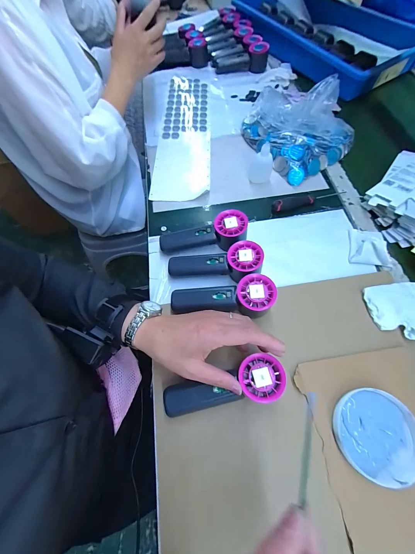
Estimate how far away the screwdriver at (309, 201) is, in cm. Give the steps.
Edges: (271, 206), (339, 198)
Real span across the view ~ 13.9 cm
Apparent span = sqrt((339 - 271)**2 + (206 - 198)**2) = 68 px
Focal length ~ 240 px
Depth = focal length * real span / apparent span = 240 * 13.9 / 68 = 49.1 cm
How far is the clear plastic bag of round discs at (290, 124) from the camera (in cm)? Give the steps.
Edges: (242, 136), (339, 107)
Real span across the view ~ 23.4 cm
Apparent span = sqrt((339 - 242)**2 + (136 - 107)**2) = 101 px
Depth = focal length * real span / apparent span = 240 * 23.4 / 101 = 55.6 cm
